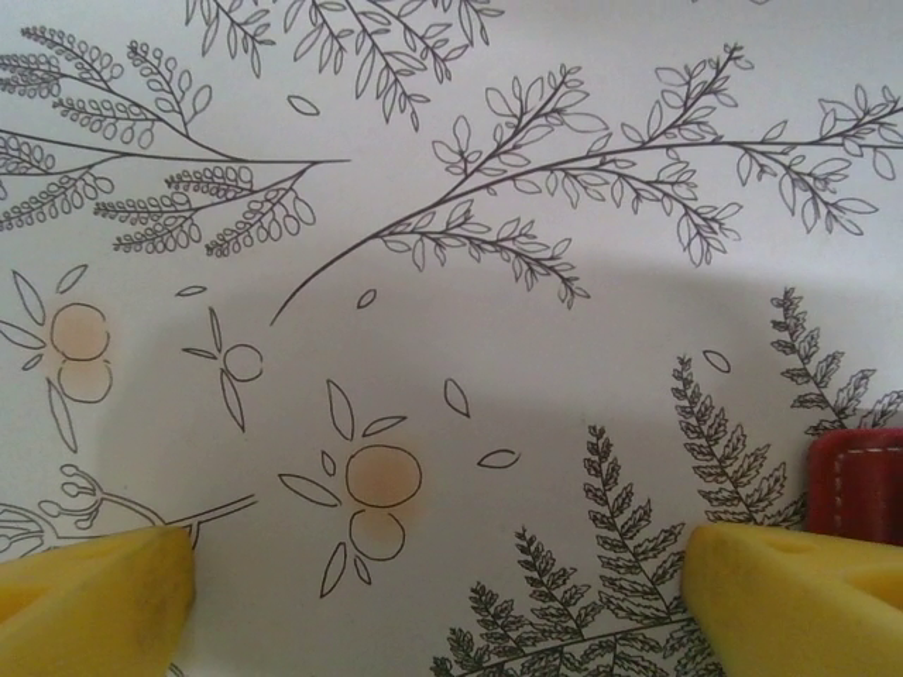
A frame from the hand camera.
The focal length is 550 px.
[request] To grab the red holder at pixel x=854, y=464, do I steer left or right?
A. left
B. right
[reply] B.
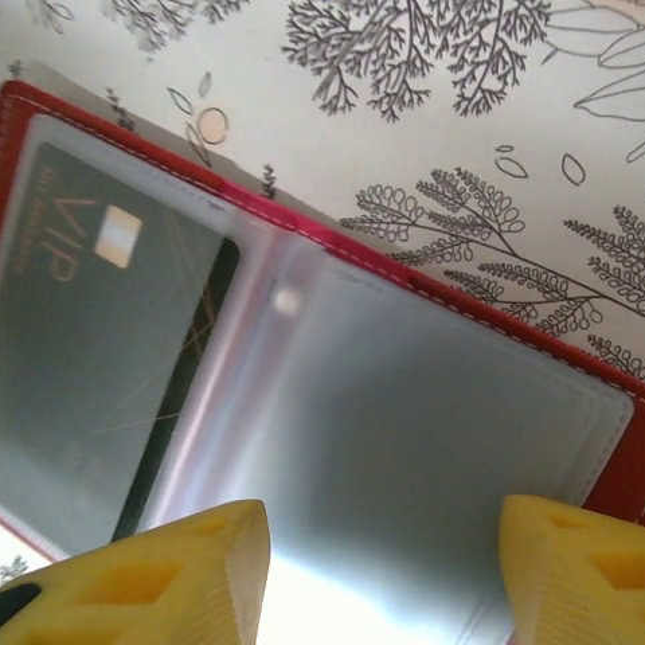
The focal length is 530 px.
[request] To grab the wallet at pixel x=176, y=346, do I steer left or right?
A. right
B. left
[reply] B.
